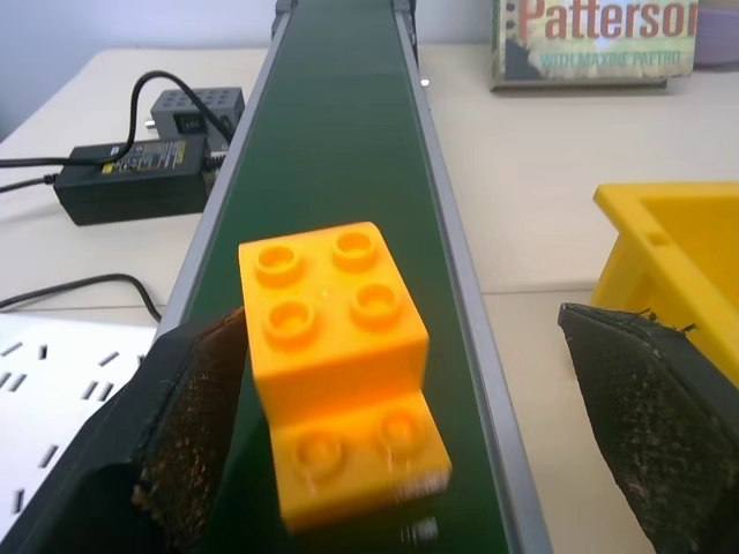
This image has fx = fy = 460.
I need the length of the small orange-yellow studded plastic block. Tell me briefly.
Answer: Estimated 5.9 cm.
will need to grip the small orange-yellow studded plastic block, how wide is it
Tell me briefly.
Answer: Close to 3.1 cm.
